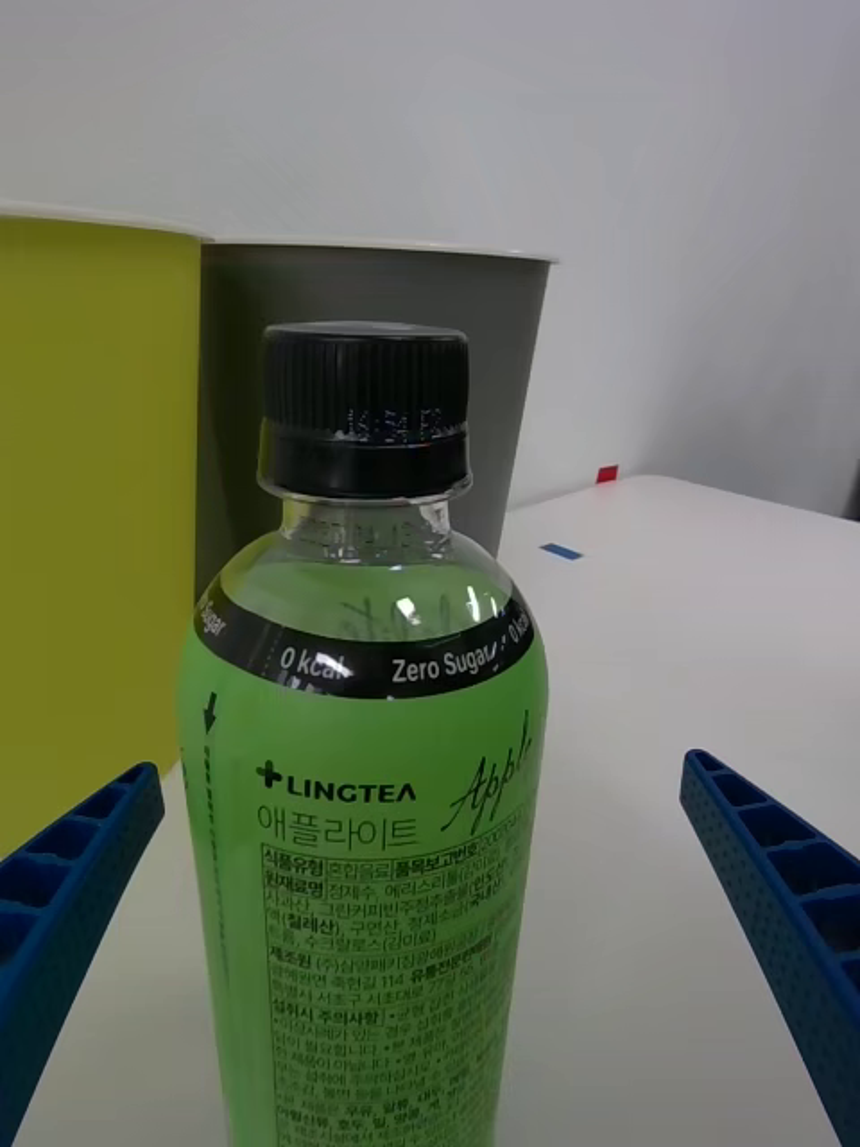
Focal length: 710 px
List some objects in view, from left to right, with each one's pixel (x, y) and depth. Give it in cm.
1. yellow-green bucket: [99, 318], 21.9 cm
2. green plastic bottle: [362, 692], 9.3 cm
3. gray bucket: [497, 300], 33.6 cm

